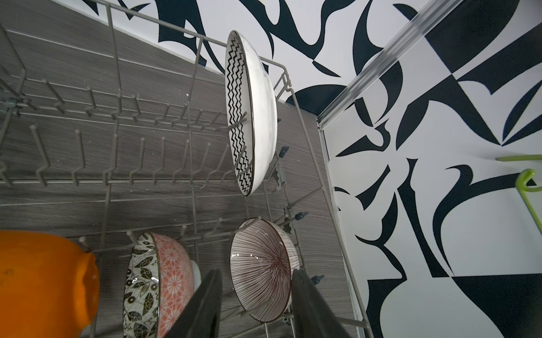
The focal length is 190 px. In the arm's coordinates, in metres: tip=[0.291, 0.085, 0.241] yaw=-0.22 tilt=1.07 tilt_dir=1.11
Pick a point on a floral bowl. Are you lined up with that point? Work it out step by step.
Floral bowl: pixel (146, 289)
Going straight down, the gripper lands at: (198, 290)
Gap right in the picture: about -0.066 m
Gap up in the picture: about -0.001 m
Picture right, in the arm's axes = (cos(yaw), sin(yaw)) = (cos(-0.22), sin(-0.22)) = (0.976, -0.218)
Picture up, in the arm's axes = (-sin(yaw), cos(yaw)) = (0.218, 0.976)
Move = gap right * picture right + gap up * picture up = -0.066 * (0.976, -0.218) + (-0.001) * (0.218, 0.976) = (-0.065, 0.013) m
Target = tip + move = (0.291, 0.085) + (-0.065, 0.013) = (0.226, 0.098) m
Distance to move = sqrt((-0.065)^2 + 0.013^2) = 0.066 m
Lined up (within 0.02 m)? 0.066 >= 0.02, so no
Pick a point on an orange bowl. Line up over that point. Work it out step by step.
Orange bowl: pixel (44, 280)
Going straight down, the gripper lands at: (198, 290)
Gap right in the picture: about -0.125 m
Gap up in the picture: about 0.001 m
Picture right, in the arm's axes = (cos(yaw), sin(yaw)) = (cos(-0.22), sin(-0.22)) = (0.976, -0.218)
Picture up, in the arm's axes = (-sin(yaw), cos(yaw)) = (0.218, 0.976)
Move = gap right * picture right + gap up * picture up = -0.125 * (0.976, -0.218) + 0.001 * (0.218, 0.976) = (-0.122, 0.028) m
Target = tip + move = (0.291, 0.085) + (-0.122, 0.028) = (0.169, 0.113) m
Distance to move = sqrt((-0.122)^2 + 0.028^2) = 0.125 m
Lined up to begin with (within 0.02 m)? 0.125 >= 0.02, so no
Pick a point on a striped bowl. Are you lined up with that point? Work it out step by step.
Striped bowl: pixel (261, 269)
Going straight down, the gripper lands at: (198, 290)
Gap right in the picture: about 0.071 m
Gap up in the picture: about 0.022 m
Picture right, in the arm's axes = (cos(yaw), sin(yaw)) = (cos(-0.22), sin(-0.22)) = (0.976, -0.218)
Picture up, in the arm's axes = (-sin(yaw), cos(yaw)) = (0.218, 0.976)
Move = gap right * picture right + gap up * picture up = 0.071 * (0.976, -0.218) + 0.022 * (0.218, 0.976) = (0.074, 0.006) m
Target = tip + move = (0.291, 0.085) + (0.074, 0.006) = (0.365, 0.091) m
Distance to move = sqrt(0.074^2 + 0.006^2) = 0.074 m
Lined up (within 0.02 m)? 0.074 >= 0.02, so no
